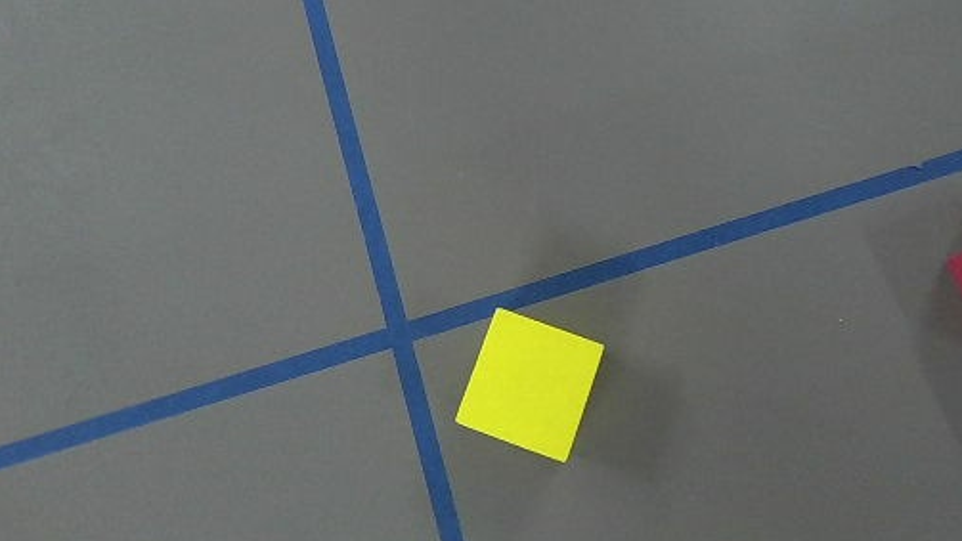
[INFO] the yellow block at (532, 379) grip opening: 1.9 inches
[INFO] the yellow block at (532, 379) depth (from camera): 15.0 inches
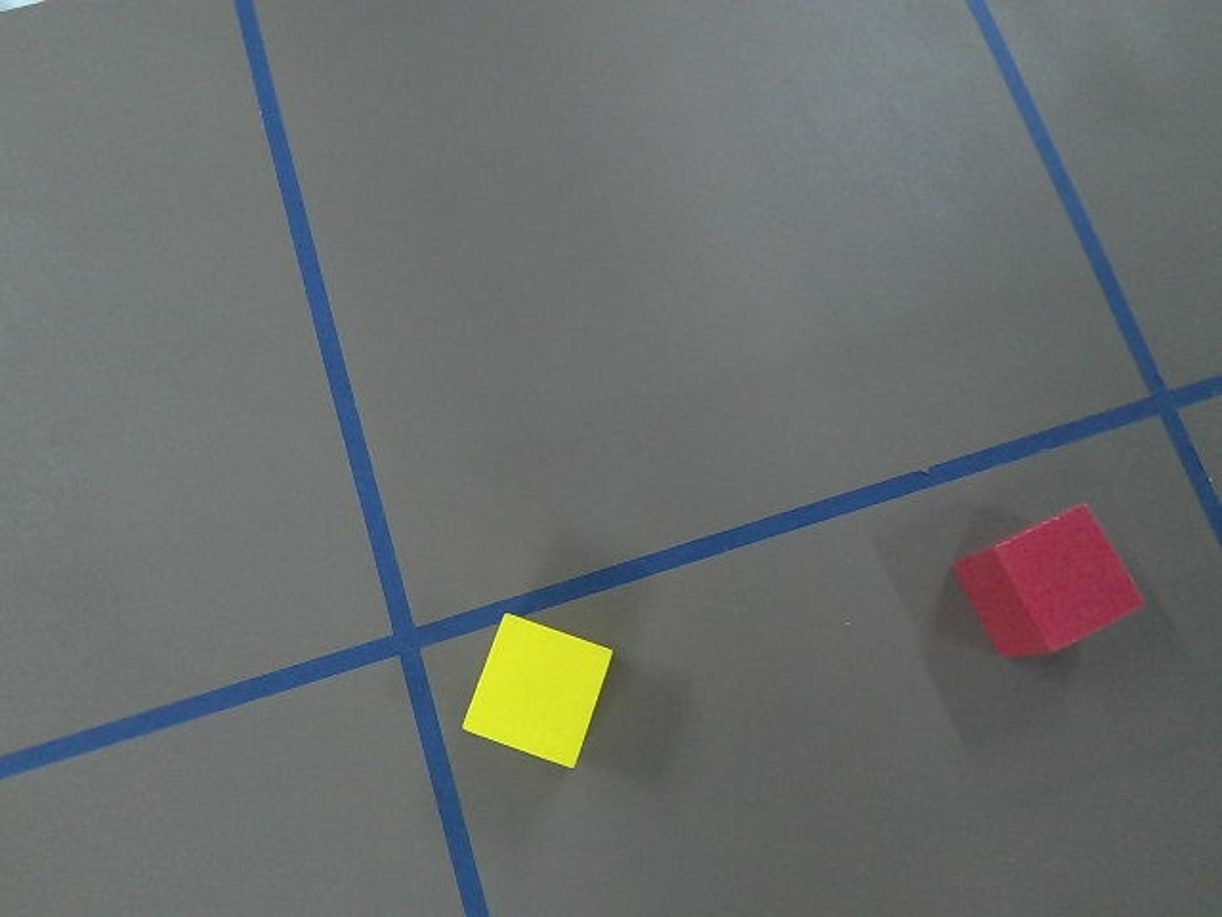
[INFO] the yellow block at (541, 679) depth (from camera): 14.9 inches
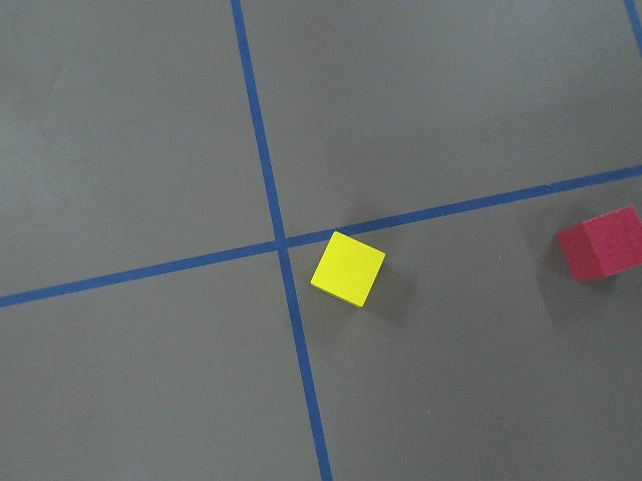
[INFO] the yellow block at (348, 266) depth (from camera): 15.6 inches
